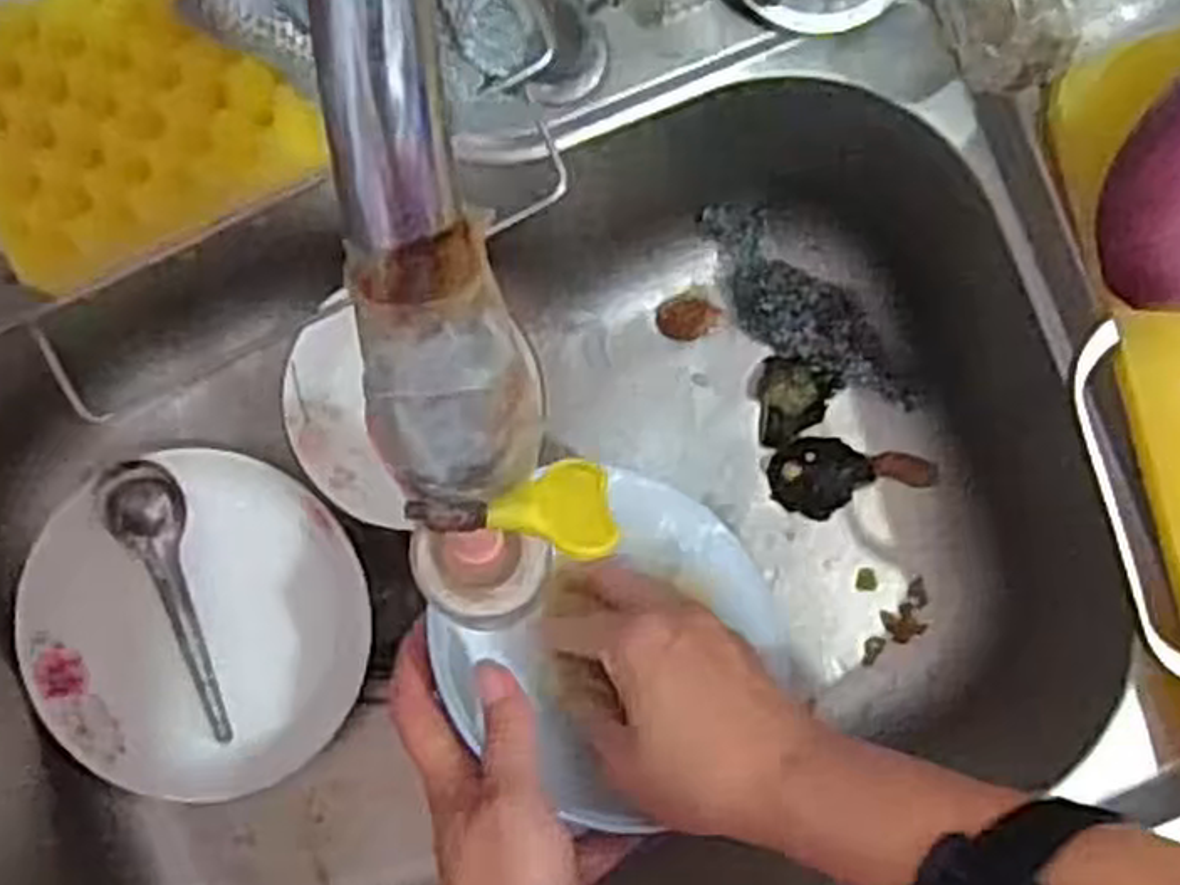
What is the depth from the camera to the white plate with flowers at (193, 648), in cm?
62.7
